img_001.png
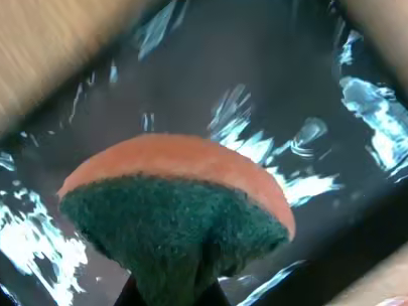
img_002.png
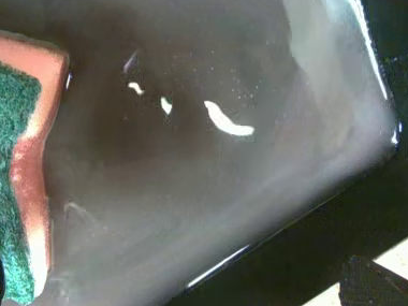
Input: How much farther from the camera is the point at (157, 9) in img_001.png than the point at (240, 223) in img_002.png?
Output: 2.9 cm
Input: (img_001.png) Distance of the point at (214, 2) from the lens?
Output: 19.3 cm
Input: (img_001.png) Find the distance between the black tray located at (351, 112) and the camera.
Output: 21.3 cm
